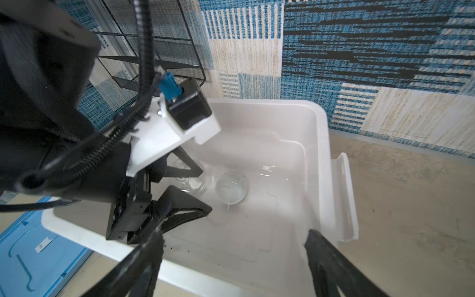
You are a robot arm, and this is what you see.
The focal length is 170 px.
Input: Tell me the gap between the fingertips and the white bin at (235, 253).
(A) 231mm
(B) 155mm
(C) 104mm
(D) 344mm
Output: A
